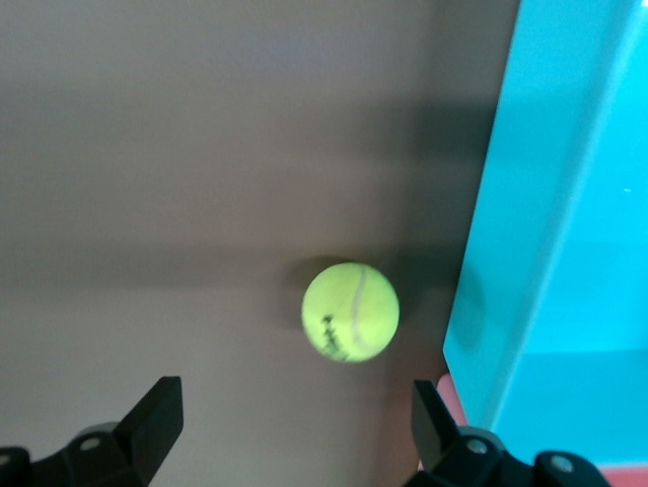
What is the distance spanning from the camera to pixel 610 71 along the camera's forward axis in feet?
0.49

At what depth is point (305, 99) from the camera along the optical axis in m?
0.24

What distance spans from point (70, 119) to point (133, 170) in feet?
0.15

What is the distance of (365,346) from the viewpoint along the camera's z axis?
0.836 ft

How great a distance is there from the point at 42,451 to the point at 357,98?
0.42 m

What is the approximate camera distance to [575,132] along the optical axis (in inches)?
6.63

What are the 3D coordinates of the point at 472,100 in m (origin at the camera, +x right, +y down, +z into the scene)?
(0.096, -0.092, 0.252)

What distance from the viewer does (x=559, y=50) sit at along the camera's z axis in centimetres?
18.1

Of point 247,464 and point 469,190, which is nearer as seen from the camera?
point 469,190

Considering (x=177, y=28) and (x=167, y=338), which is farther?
(x=167, y=338)

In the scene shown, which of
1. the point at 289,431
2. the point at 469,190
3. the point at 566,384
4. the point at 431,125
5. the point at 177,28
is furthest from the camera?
the point at 289,431

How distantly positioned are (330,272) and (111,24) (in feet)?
0.64

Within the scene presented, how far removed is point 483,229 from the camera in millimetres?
265

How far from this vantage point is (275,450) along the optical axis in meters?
0.39

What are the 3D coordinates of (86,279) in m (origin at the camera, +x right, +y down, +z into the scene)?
(-0.175, 0.027, 0.288)

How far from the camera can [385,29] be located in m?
0.23

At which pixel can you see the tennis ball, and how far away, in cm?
(351, 310), 25.0 cm

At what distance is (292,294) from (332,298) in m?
0.06
